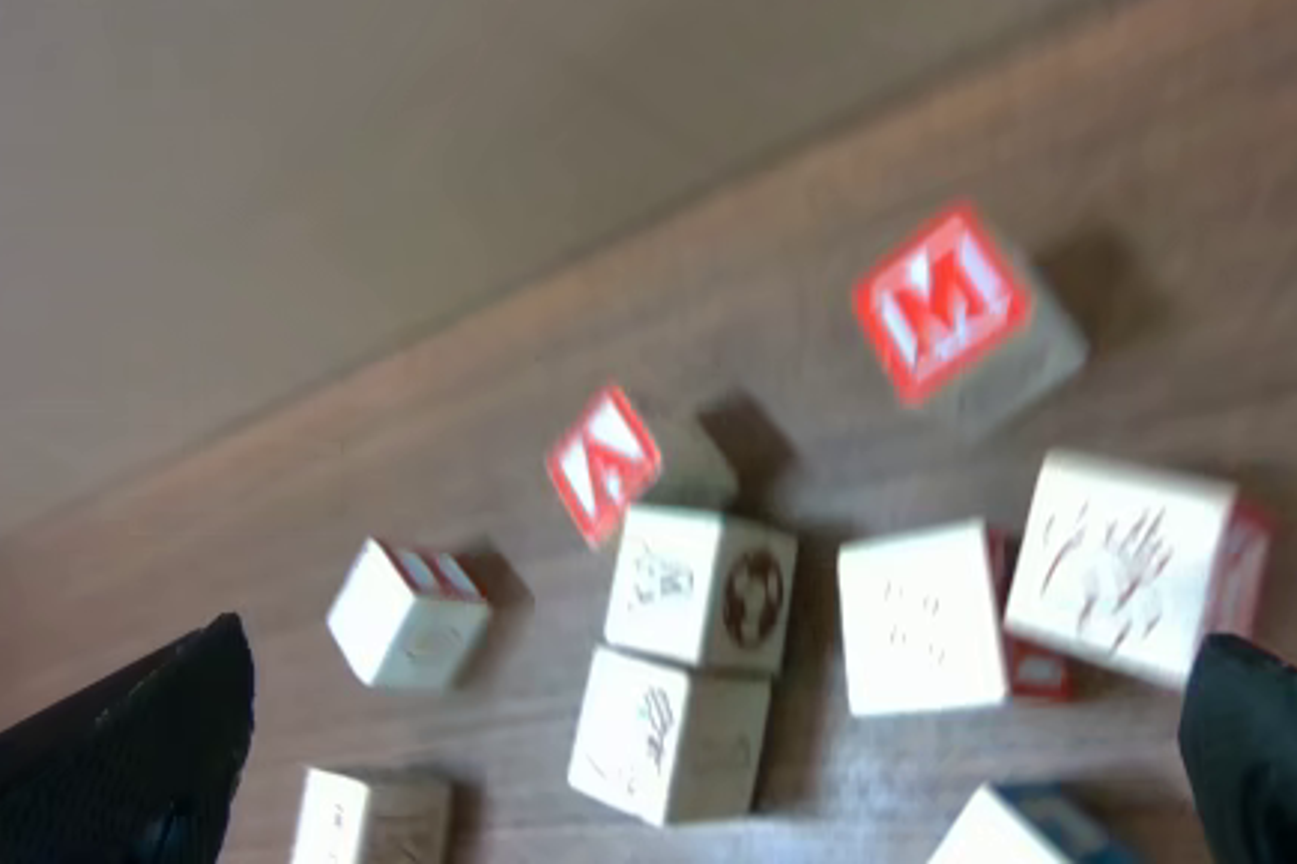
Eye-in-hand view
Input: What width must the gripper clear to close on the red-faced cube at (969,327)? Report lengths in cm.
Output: 3.4
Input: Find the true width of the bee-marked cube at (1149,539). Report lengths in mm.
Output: 38
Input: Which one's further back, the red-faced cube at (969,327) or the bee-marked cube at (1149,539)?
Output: red-faced cube
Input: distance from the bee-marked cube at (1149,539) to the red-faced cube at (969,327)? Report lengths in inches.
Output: 2.0
